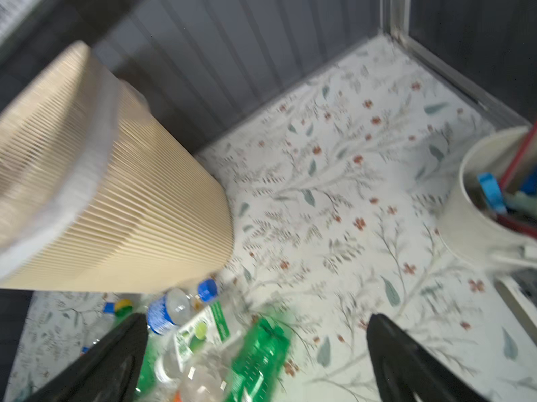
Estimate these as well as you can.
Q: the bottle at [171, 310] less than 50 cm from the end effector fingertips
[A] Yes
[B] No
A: A
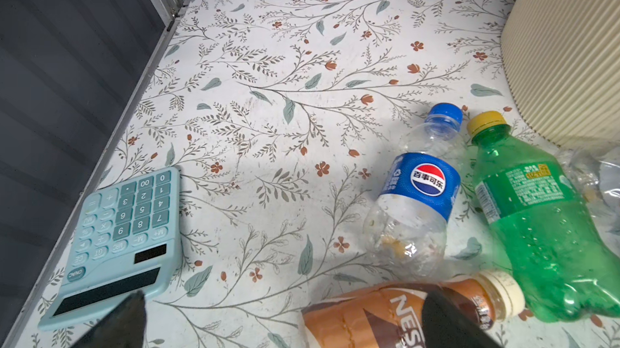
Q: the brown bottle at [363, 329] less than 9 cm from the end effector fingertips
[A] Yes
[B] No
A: B
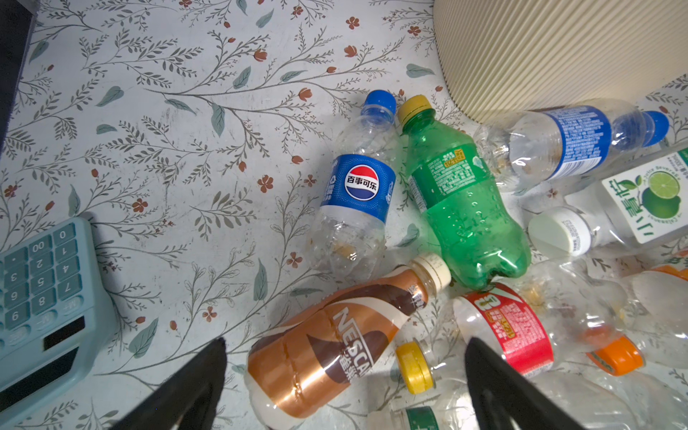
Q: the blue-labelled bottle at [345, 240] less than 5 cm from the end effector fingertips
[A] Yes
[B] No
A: B
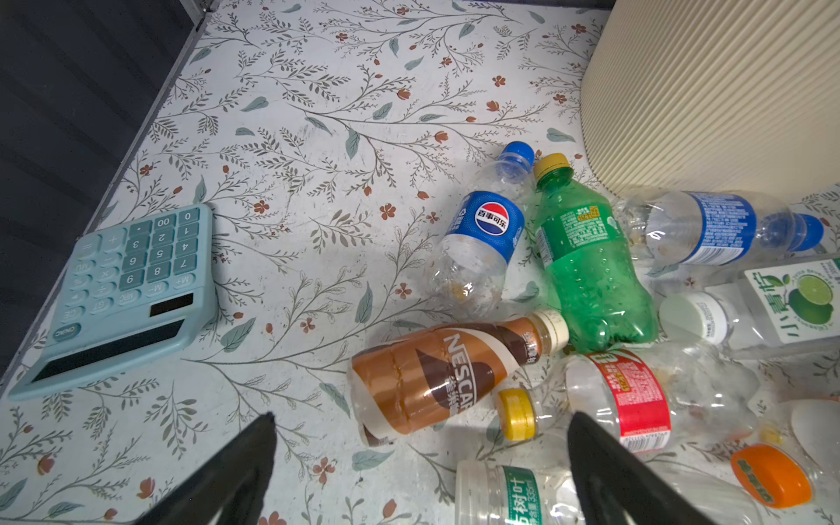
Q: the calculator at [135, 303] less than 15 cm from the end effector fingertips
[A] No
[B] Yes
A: A
